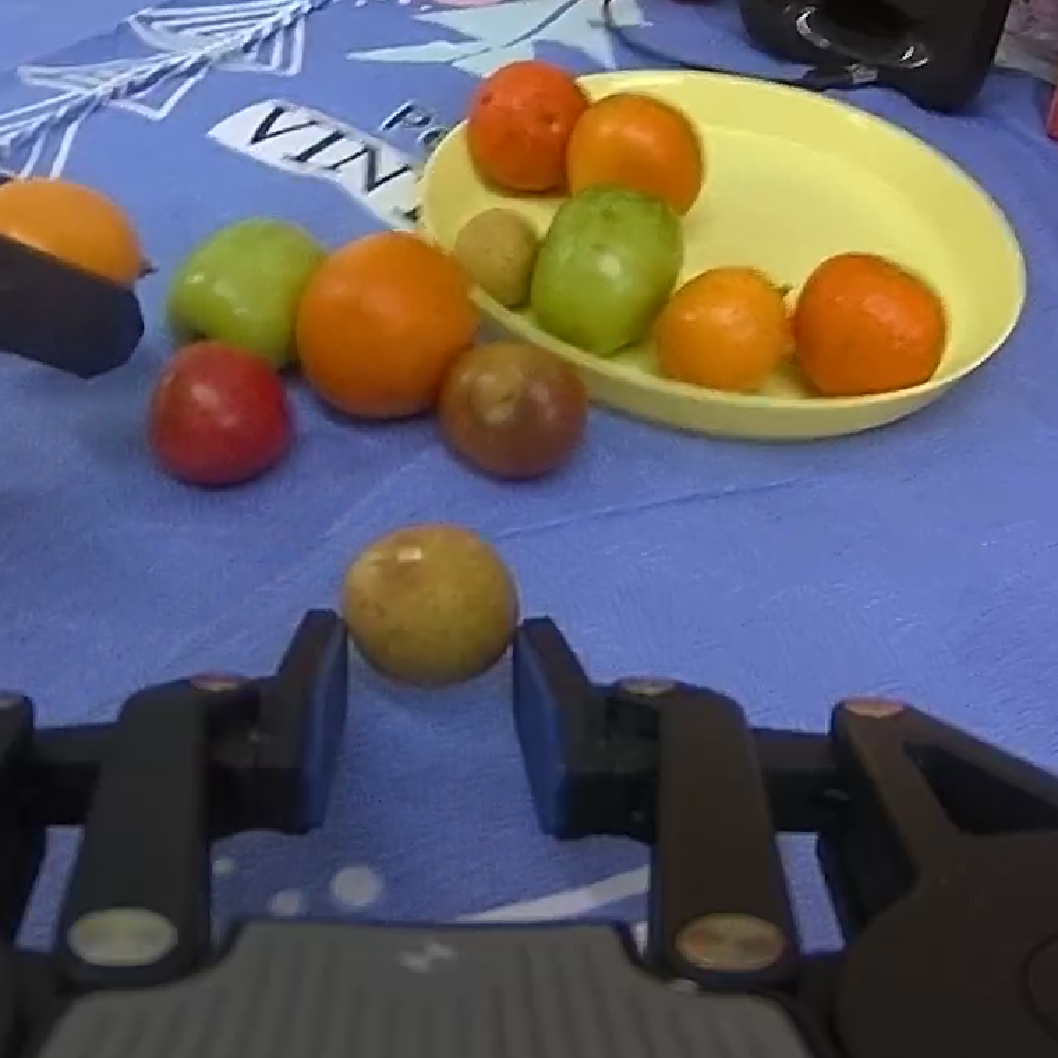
Question: Which is horizontally closer to the image's right edge, the top orange at (640,144) or the red fruit at (222,427)?
Answer: the top orange

Question: Suppose someone exchanges the positions of the red fruit at (222,427) and the green fruit at (609,257); where would the green fruit at (609,257) sit relative to the red fruit at (222,427) in the photo, left or right?
Answer: left

Question: If you stood behind the camera looking the way it points, which hand would be on the side of the yellow plate at (811,181): right or left?
Answer: right

Question: A person stands in front of the camera, facing it. Which of their hands, left or right, is nearer to the yellow plate at (811,181)?
Answer: left

